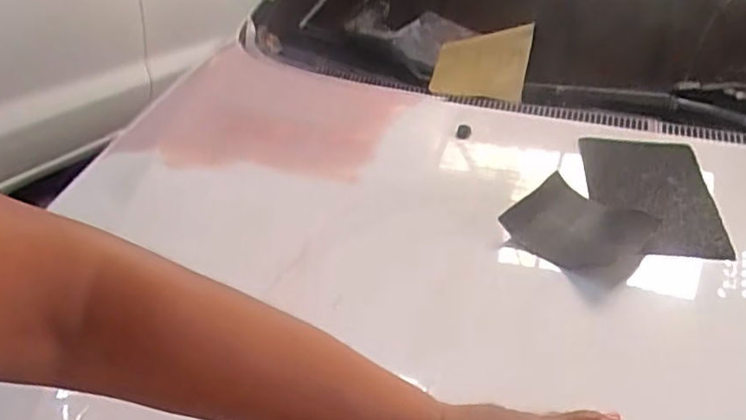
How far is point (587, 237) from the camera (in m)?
0.65
